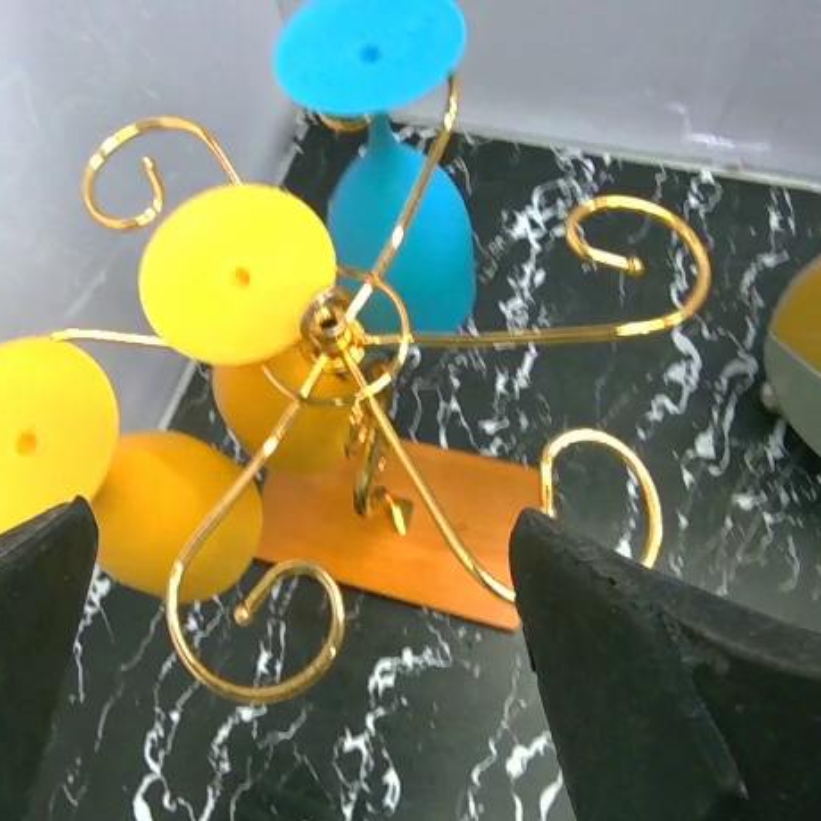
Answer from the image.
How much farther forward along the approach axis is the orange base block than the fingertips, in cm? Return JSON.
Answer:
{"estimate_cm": 21.2}
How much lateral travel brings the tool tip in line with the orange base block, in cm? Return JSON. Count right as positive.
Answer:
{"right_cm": 0.5}
